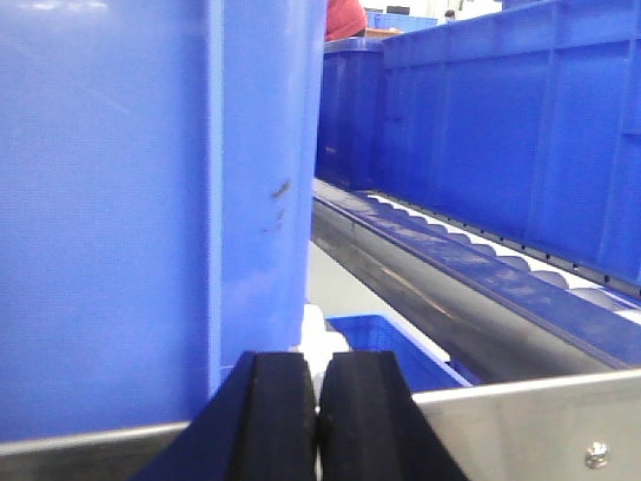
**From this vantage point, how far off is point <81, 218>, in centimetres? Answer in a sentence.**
Point <81, 218> lies at roughly 16.3 cm from the camera.

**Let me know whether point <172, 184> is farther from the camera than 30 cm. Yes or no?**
no

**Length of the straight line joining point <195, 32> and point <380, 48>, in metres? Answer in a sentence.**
The 3D distance between point <195, 32> and point <380, 48> comes to 0.530 m.

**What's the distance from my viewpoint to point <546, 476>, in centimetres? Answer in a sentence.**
Along the camera's viewing axis, point <546, 476> is 20.9 cm out.

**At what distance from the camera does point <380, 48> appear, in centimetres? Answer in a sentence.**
In camera coordinates, point <380, 48> has a depth of 65.4 cm.

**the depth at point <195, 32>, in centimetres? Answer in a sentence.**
From the viewpoint of this photo, point <195, 32> is 15.8 cm away.

